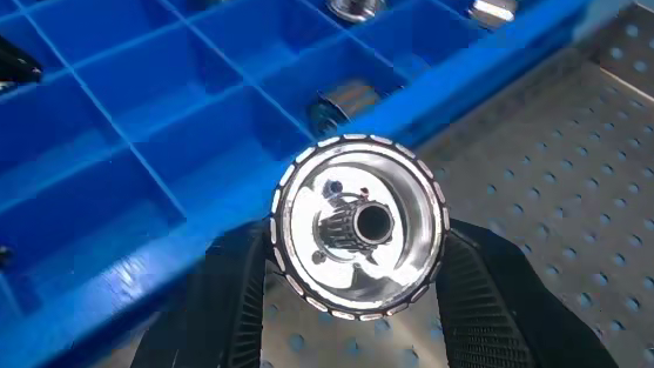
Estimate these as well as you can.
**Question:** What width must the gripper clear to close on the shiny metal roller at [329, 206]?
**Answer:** roughly 4 centimeters

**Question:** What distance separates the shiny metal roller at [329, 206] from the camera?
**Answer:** roughly 10 centimeters

